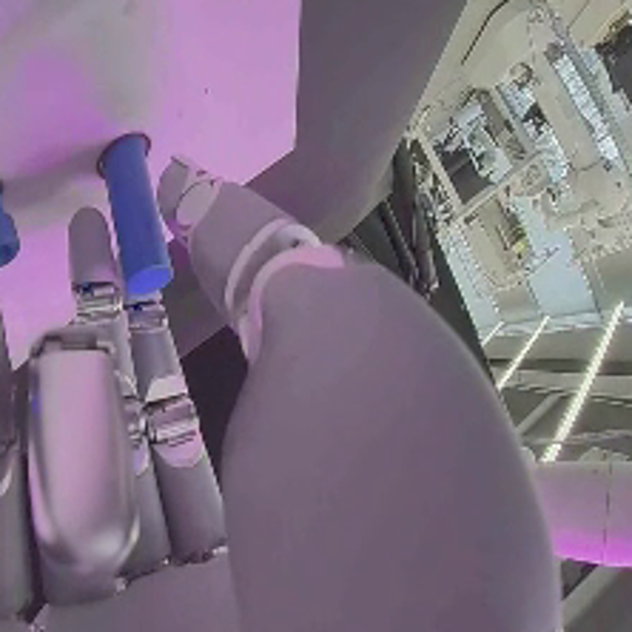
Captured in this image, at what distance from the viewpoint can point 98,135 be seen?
109mm

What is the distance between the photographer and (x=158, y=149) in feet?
0.46

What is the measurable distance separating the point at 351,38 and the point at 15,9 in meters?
0.15

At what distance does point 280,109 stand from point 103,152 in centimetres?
9.6

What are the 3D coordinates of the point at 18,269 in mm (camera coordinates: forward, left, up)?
(129, 125, 17)

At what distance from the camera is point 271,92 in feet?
0.55

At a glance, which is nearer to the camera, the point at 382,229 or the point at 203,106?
the point at 203,106

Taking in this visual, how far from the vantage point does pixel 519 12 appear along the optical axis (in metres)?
1.97

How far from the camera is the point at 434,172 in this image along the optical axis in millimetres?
3030

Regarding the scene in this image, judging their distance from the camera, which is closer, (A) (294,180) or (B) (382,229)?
(A) (294,180)

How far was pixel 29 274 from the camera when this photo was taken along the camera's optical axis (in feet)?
0.46

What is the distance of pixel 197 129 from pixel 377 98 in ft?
0.52

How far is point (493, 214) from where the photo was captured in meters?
3.10

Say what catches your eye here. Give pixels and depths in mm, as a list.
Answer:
- blue peg (135, 214): 113 mm

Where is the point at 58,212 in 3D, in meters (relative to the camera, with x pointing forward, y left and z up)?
(0.123, 0.097, 0.033)

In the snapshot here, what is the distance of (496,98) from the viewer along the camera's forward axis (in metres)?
3.01

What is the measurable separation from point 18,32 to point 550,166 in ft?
11.93

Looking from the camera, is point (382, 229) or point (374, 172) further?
point (382, 229)
